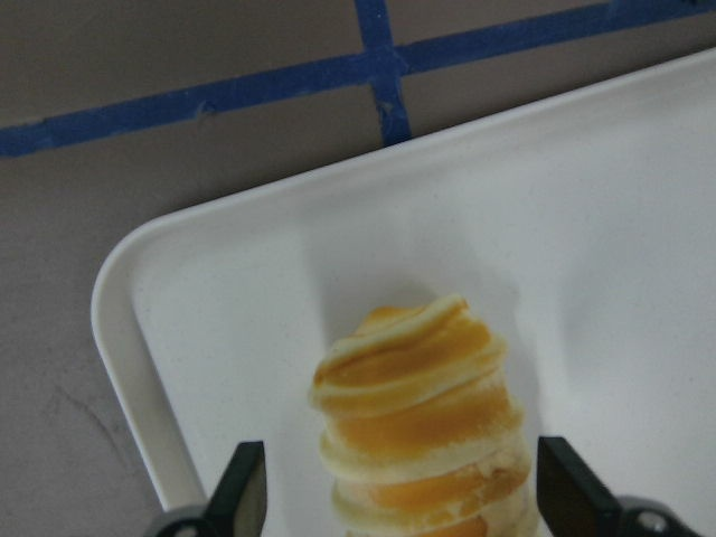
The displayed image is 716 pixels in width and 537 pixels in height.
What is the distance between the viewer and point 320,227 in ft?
0.579

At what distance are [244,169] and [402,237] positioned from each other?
58 millimetres

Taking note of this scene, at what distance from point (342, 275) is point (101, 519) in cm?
12.7

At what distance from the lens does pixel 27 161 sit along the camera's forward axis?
171 millimetres

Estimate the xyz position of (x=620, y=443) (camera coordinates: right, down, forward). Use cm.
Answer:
(9.9, 6.7, 19.8)

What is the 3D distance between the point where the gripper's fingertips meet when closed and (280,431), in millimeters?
49

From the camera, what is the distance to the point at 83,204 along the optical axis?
0.570 ft

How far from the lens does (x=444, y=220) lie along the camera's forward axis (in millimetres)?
181

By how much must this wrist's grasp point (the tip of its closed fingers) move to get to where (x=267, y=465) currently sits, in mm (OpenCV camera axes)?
(-45, 14, 30)

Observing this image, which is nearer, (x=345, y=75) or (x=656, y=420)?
(x=345, y=75)

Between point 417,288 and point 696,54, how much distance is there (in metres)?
0.123

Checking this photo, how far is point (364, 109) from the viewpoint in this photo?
0.175 meters

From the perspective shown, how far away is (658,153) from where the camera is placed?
182 mm

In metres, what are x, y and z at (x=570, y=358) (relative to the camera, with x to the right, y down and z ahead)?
(0.077, 0.033, 0.191)

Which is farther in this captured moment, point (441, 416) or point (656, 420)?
point (656, 420)

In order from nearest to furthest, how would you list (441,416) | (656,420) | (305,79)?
1. (441,416)
2. (305,79)
3. (656,420)

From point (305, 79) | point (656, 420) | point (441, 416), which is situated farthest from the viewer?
point (656, 420)

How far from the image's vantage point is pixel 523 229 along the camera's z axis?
0.183 metres

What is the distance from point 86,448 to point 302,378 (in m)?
0.082

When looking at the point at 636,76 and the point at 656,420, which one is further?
the point at 656,420

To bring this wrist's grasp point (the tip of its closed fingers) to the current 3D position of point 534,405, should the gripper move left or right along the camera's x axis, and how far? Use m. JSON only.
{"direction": "right", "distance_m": 0.053}

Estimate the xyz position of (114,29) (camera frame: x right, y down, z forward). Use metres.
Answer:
(-0.079, -0.077, 0.166)

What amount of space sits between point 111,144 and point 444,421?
0.453ft

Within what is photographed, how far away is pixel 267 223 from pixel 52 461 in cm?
11.7

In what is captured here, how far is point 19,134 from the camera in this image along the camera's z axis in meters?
0.169

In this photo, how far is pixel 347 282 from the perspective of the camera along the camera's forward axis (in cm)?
18.2

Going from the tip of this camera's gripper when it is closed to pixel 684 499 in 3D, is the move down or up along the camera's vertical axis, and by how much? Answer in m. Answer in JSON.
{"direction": "down", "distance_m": 0.033}
